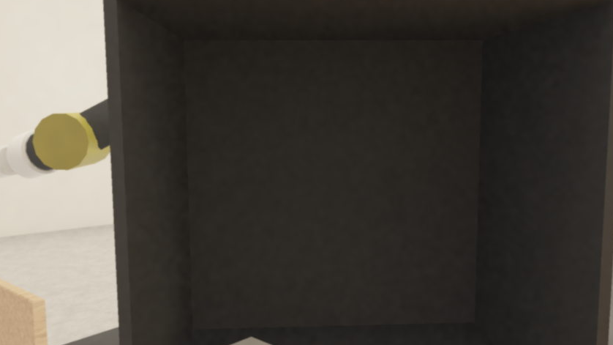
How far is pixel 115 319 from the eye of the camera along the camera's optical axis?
2.293 metres

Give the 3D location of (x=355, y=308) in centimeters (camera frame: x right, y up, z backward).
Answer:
(5.1, -14.2, -60.8)

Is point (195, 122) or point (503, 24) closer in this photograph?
point (503, 24)

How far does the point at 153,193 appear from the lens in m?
0.429

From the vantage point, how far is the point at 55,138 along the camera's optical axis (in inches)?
28.61

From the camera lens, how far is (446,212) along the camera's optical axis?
600 mm

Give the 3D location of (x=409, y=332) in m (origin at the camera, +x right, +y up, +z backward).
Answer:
(0.104, -0.161, -0.590)

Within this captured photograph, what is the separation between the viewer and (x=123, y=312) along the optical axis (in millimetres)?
359

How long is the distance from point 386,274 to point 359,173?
11.0 centimetres

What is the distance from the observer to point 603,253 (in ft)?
1.206

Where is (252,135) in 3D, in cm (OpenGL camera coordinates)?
(-5.3, 3.6, -58.2)

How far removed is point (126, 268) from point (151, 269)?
0.201 ft

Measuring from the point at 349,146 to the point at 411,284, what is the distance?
0.521ft

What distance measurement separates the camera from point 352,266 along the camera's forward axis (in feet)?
1.976

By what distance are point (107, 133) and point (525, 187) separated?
51.3cm

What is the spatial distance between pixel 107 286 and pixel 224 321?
2.294m

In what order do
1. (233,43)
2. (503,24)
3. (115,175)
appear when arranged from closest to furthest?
(115,175) → (503,24) → (233,43)

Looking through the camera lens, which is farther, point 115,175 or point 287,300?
point 287,300

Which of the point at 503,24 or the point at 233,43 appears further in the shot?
the point at 233,43

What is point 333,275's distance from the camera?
602 mm

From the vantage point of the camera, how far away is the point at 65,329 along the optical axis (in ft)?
7.219

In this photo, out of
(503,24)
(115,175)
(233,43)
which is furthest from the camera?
(233,43)

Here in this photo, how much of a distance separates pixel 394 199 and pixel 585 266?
232 mm
